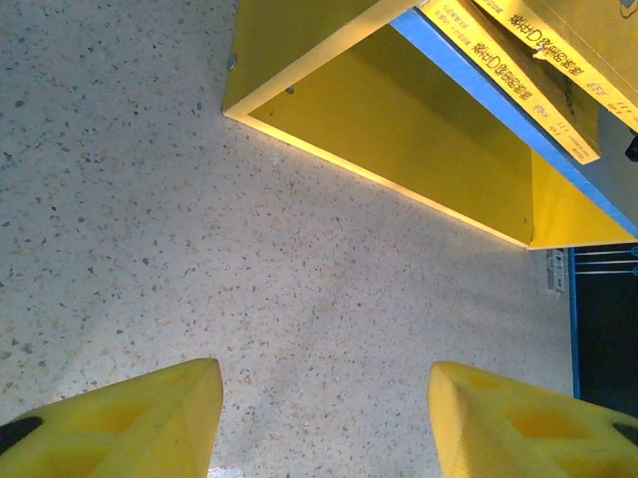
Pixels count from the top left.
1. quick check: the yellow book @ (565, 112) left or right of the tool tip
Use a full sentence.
With the gripper as reference, the yellow book @ (565, 112) sits to the right.
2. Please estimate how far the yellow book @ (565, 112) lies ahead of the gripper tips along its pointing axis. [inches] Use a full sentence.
In the gripper's forward direction, the gap from the tips to the yellow book @ (565, 112) measures 7.2 inches.
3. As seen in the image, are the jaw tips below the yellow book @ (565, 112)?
Yes.
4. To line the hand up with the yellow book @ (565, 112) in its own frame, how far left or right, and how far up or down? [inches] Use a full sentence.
Move the gripper 5.8 inches to the right and 1.4 inches up.
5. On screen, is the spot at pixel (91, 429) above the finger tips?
No.
